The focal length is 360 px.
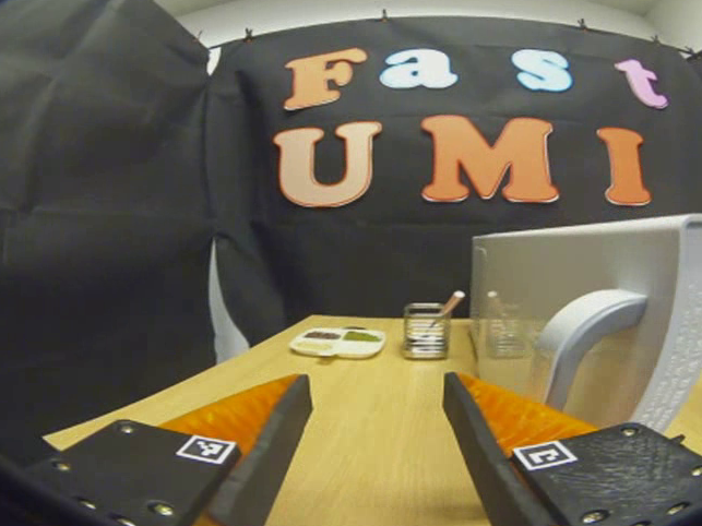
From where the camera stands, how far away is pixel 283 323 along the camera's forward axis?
3.773 ft

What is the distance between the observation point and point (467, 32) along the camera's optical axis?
2.958 ft

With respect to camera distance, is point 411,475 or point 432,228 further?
point 432,228

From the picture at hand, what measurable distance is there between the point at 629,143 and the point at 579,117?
0.602 feet

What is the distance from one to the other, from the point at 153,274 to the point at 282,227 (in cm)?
42.4

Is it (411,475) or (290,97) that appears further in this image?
(290,97)

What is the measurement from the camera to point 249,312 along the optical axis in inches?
43.68

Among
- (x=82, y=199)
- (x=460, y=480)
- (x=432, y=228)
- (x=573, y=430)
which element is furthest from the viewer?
(x=432, y=228)

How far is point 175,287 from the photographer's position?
923mm

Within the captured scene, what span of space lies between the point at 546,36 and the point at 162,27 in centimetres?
138.0

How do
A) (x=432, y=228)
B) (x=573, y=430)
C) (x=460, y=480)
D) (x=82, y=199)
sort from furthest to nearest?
(x=432, y=228) > (x=82, y=199) > (x=460, y=480) > (x=573, y=430)

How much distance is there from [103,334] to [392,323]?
72.6cm

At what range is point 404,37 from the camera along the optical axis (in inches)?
37.29

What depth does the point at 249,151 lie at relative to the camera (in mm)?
1081

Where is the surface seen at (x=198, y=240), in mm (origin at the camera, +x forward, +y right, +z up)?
(1015, -479, 74)

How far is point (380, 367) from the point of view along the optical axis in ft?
1.757

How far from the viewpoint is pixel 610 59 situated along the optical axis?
0.707 meters

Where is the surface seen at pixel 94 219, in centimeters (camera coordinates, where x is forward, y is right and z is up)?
(65.7, -61.0, 10.3)

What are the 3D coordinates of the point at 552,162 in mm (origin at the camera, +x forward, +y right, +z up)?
(818, 561, 316)

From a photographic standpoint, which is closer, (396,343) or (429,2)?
(396,343)

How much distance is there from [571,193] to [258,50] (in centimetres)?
121.7

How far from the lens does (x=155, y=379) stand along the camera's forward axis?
81.6 cm

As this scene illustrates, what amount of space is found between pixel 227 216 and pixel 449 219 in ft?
2.271
